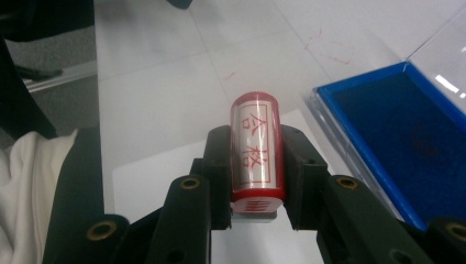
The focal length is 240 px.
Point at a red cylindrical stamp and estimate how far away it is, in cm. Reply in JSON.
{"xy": [257, 180], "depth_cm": 8.2}
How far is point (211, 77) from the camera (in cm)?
21.7
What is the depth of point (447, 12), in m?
0.249
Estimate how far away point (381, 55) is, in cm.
22.2
